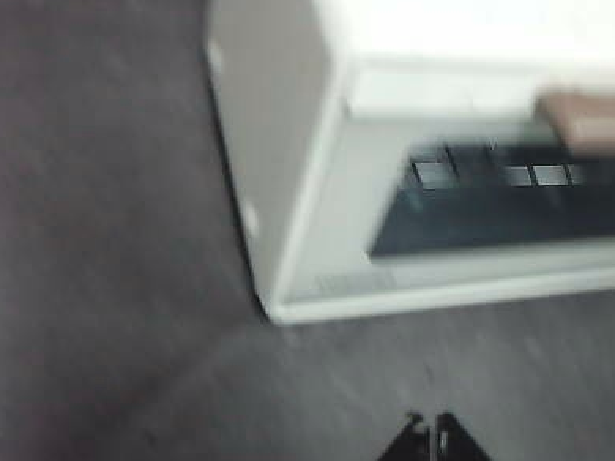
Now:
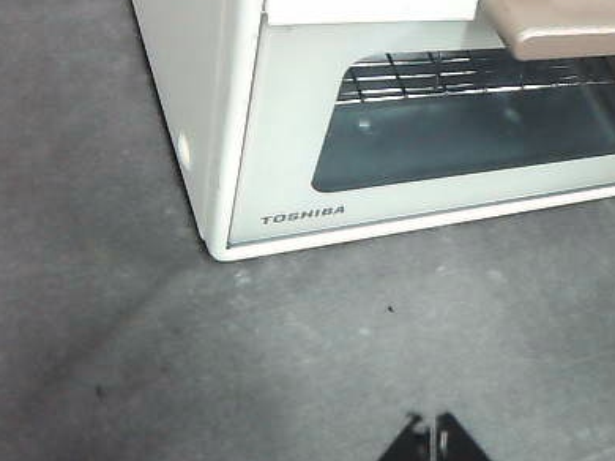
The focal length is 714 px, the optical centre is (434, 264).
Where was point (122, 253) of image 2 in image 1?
[183, 309]
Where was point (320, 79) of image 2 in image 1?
[384, 162]
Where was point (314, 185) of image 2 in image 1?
[367, 253]
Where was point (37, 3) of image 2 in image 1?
[122, 78]
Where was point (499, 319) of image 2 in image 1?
[535, 392]
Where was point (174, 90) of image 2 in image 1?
[243, 162]
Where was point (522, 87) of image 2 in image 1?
[565, 170]
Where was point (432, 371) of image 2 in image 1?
hidden
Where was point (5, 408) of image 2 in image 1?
[66, 450]
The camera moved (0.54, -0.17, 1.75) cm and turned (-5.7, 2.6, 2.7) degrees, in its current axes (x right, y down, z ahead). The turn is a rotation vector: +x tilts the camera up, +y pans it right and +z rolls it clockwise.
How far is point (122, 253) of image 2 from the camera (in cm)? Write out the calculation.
Match in image 1: (183, 309)
Lens distortion: small
With the camera's turn undone = (183, 309) rotated by (5.7, -2.6, -2.7) degrees = (147, 251)
Parallax in x = 147 − 122 = 25 px
Pixels from centre = 147 − 434 = -287 px
Depth = (focal length × move right − pixels from centre × move ahead) / parallax = (714 × 0.54 − (-287) × 1.75) / 25 = (385.56 − (-502.25)) / 25 = 887.81 / 25 = 35.5 cm
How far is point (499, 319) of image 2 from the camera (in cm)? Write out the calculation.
Match in image 1: (535, 392)
Lens distortion: small
With the camera's turn undone = (535, 392) rotated by (5.7, -2.6, -2.7) degrees = (505, 315)
Parallax in x = 505 − 499 = 6 px, too small to triangulate
Depth by eye ≈ 40.6 cm
